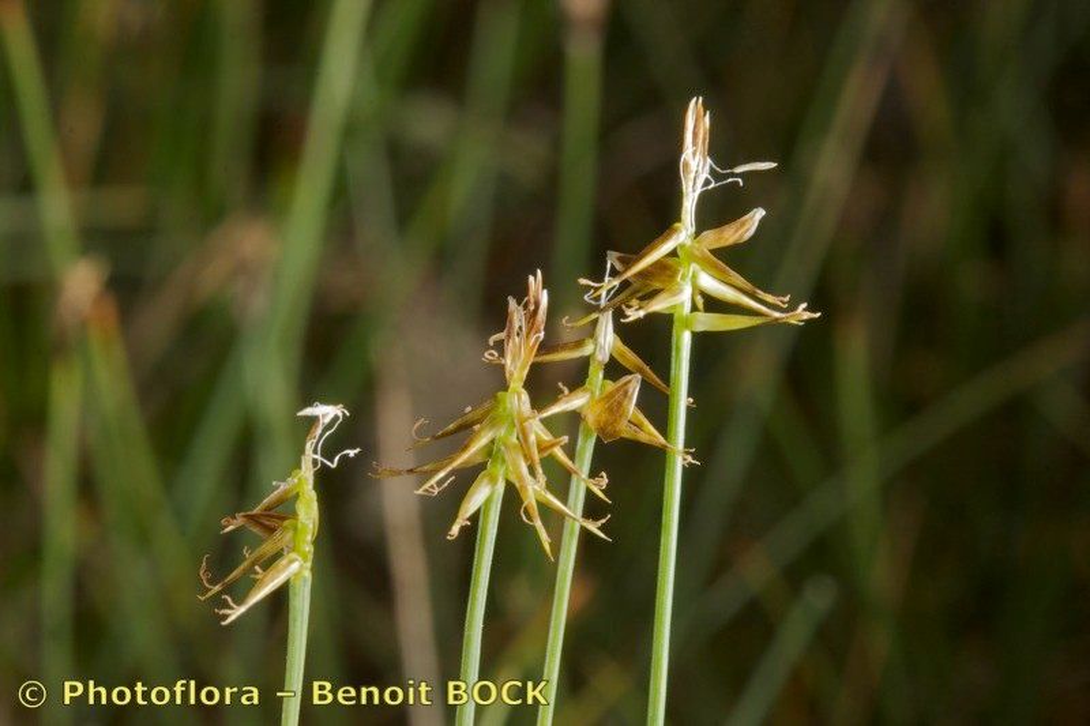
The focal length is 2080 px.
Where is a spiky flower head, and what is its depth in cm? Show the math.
Pixel: (507, 432)
Edge pixels: (455, 535), (532, 277)
Size in pixels = sqrt((532 - 455)^2 + (535 - 277)^2) = 269 px
Physical size: about 1.1 cm
Distance from the camera = focal length * physical size / size in pixels = 2080 * 1.1 / 269 = 8.5 cm
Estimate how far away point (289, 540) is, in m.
0.084
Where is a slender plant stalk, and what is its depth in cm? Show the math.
Pixel: (672, 481)
Edge pixels: (656, 722), (692, 187)
Size in pixels = sqrt((692 - 656)^2 + (722 - 187)^2) = 536 px
Physical size: about 2.1 cm
Distance from the camera = focal length * physical size / size in pixels = 2080 * 2.1 / 536 = 8.1 cm
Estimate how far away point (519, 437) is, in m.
0.083
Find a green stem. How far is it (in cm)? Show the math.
Pixel: (567, 557)
Edge pixels: (542, 723), (594, 358)
Size in pixels = sqrt((594 - 542)^2 + (723 - 358)^2) = 369 px
Physical size: about 1.5 cm
Distance from the camera = focal length * physical size / size in pixels = 2080 * 1.5 / 369 = 8.5 cm
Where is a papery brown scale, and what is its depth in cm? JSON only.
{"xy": [730, 232], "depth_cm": 8.5}
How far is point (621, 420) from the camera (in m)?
0.083
